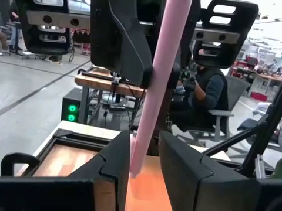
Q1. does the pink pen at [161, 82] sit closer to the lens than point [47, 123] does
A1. Yes.

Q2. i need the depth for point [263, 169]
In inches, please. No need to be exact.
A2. 28 inches.

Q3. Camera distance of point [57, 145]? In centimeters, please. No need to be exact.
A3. 67 centimeters.

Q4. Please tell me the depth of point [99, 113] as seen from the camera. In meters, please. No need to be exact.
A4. 2.69 meters.

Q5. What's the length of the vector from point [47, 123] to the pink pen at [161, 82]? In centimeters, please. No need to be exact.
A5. 268 centimeters.

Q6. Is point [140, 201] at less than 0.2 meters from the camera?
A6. No.

